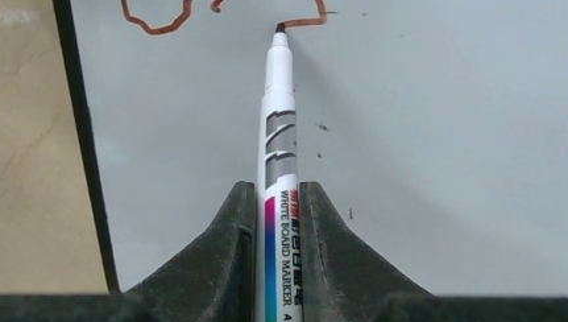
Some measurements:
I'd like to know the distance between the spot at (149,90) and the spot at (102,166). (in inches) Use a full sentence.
In the real scene, the spot at (149,90) and the spot at (102,166) are separated by 1.7 inches, point to point.

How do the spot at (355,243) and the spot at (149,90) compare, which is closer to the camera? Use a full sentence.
When the spot at (355,243) and the spot at (149,90) are compared by distance to the camera, the closer is the spot at (355,243).

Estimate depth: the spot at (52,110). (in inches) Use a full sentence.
Measured from the camera, the spot at (52,110) is 13.1 inches away.

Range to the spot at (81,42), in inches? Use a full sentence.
The camera sees the spot at (81,42) at a depth of 7.6 inches.

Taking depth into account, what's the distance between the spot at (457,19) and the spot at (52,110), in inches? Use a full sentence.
The distance from the spot at (457,19) to the spot at (52,110) is 9.6 inches.

